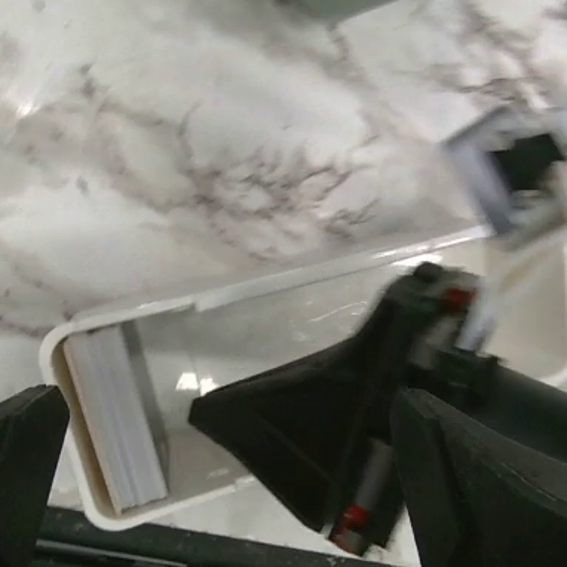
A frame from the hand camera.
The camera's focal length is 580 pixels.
Projected onto the approach axis, the distance from the fingertips to the white tray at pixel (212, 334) comes to 12 cm.
